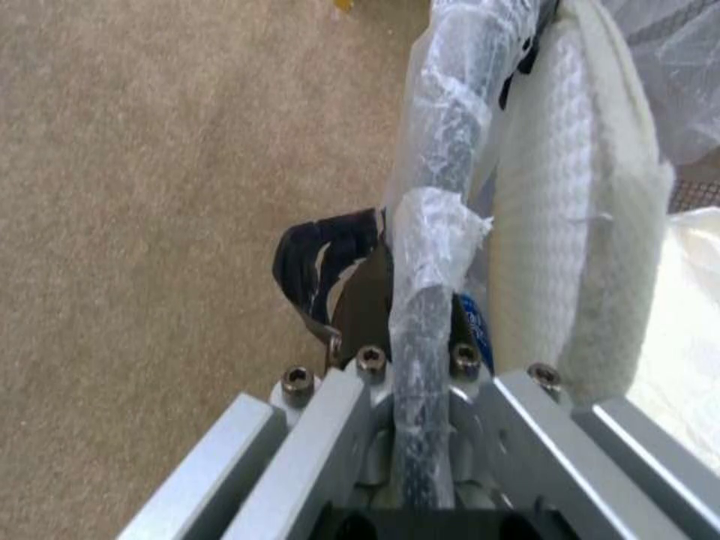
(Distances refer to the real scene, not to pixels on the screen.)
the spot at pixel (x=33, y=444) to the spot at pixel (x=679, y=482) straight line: 40.8cm.
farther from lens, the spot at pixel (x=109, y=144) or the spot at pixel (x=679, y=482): The spot at pixel (x=109, y=144).
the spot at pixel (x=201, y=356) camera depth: 36.5cm.
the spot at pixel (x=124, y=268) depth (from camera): 36.4cm.
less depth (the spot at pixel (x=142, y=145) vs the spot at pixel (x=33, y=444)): The spot at pixel (x=33, y=444).
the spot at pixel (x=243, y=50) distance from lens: 49.9cm.
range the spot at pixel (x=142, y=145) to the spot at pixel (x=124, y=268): 11.3cm.
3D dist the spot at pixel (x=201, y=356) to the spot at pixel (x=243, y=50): 32.0cm.
